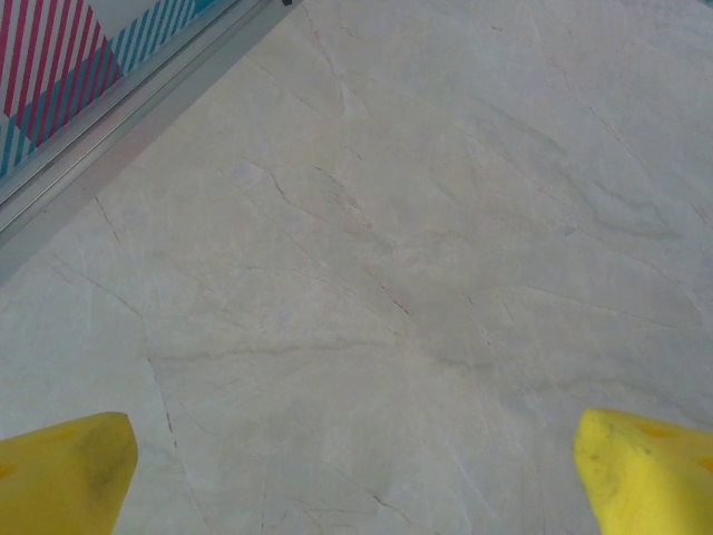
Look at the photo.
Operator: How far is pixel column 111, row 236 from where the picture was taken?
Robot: I'd estimate 0.256 m.
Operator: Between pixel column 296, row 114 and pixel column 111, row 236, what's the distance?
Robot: Approximately 0.142 m.
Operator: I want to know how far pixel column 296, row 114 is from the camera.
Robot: About 0.299 m from the camera.
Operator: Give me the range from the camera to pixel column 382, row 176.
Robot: The camera is 0.290 m from pixel column 382, row 176.
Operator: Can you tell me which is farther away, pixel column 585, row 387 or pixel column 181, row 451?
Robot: Pixel column 585, row 387 is more distant.
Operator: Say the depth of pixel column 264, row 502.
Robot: I'd say 0.219 m.
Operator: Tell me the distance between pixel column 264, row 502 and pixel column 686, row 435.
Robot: I get 0.197 m.
